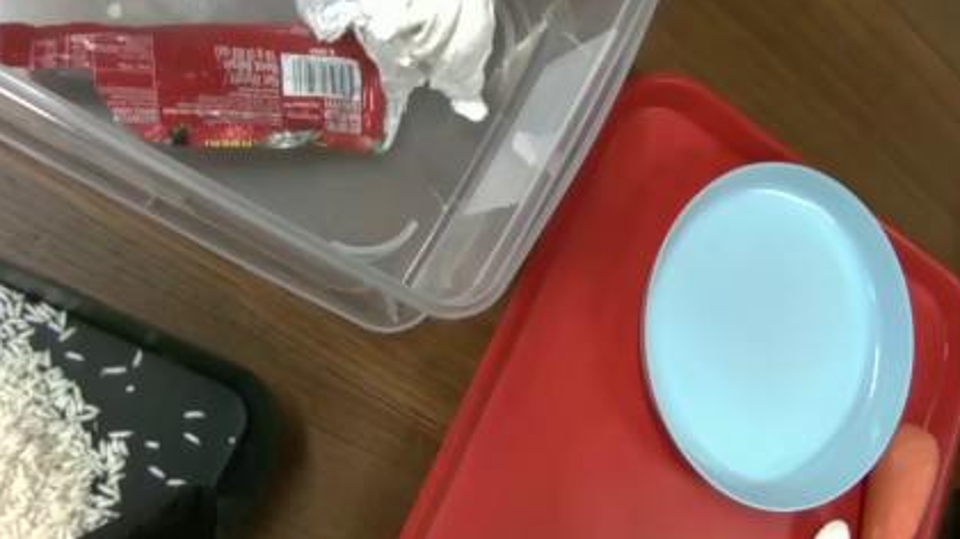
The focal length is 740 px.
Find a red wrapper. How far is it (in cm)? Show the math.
Location: (195, 78)
Opposite edges: (190, 144), (193, 26)
Apparent span = sqrt((193 - 190)**2 + (144 - 26)**2) = 118 px
True span ~ 4.7 cm
Depth = focal length * true span / apparent span = 740 * 4.7 / 118 = 29.5 cm
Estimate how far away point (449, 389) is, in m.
0.337
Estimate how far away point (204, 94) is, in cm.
27.7
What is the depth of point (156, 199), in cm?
29.1
